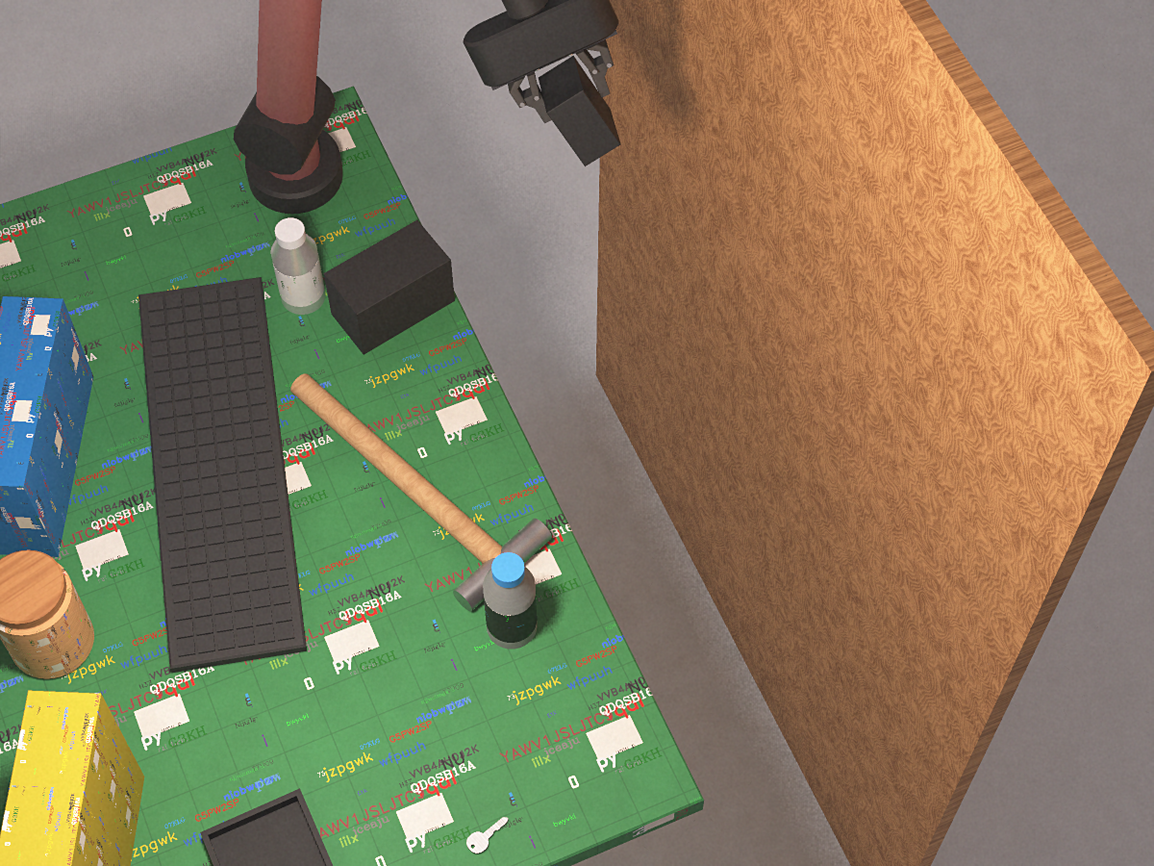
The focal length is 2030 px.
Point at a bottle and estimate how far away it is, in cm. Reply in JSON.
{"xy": [510, 602], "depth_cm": 187.1}
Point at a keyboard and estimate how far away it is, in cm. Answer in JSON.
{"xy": [219, 477], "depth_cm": 203.1}
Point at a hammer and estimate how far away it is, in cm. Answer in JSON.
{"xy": [422, 492], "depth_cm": 201.1}
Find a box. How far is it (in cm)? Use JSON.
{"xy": [38, 420], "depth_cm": 191.6}
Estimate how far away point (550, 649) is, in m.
1.953
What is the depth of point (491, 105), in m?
3.367
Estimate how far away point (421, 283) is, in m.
2.085
